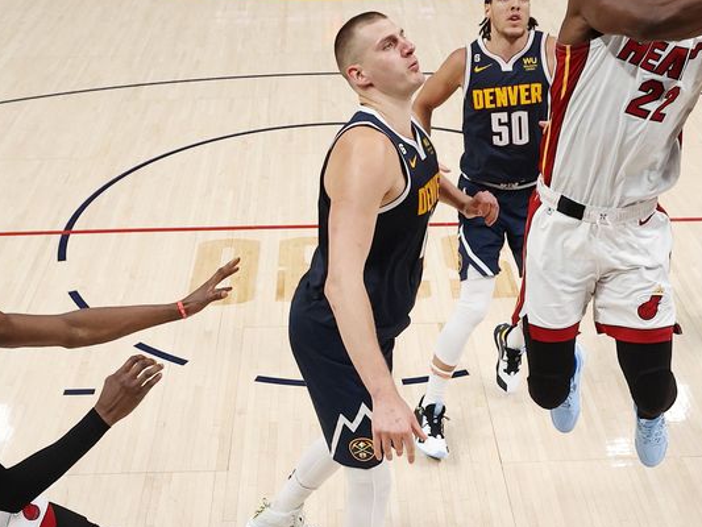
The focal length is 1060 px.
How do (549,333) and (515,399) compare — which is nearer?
(549,333)

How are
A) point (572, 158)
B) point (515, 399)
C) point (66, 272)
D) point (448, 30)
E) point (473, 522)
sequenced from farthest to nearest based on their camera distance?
1. point (448, 30)
2. point (66, 272)
3. point (515, 399)
4. point (473, 522)
5. point (572, 158)

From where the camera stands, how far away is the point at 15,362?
207 inches

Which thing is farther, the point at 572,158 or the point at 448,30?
the point at 448,30

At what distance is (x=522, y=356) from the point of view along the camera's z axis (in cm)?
477

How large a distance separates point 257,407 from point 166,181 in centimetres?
255

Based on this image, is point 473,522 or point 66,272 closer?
point 473,522

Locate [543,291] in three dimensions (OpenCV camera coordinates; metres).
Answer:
(0.64, 0.10, 3.48)

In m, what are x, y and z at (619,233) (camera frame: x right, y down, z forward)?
(0.87, -0.10, 3.37)

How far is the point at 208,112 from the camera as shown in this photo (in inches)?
313

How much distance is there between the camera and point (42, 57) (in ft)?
30.3

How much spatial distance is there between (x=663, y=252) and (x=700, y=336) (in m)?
1.86

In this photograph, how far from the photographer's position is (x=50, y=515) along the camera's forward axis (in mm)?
3178

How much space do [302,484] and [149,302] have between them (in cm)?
235

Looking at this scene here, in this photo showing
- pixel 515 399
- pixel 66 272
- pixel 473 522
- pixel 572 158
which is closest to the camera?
pixel 572 158

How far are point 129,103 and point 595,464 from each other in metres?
5.13

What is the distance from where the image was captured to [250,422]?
4.70 metres

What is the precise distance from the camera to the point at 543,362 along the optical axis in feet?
11.8

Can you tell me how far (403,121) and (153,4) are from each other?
8040 mm

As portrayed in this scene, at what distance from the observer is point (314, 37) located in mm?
9401

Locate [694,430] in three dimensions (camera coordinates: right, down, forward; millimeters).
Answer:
(1483, 726, 4439)

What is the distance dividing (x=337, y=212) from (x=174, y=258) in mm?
3274

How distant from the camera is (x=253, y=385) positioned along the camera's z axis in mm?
4948
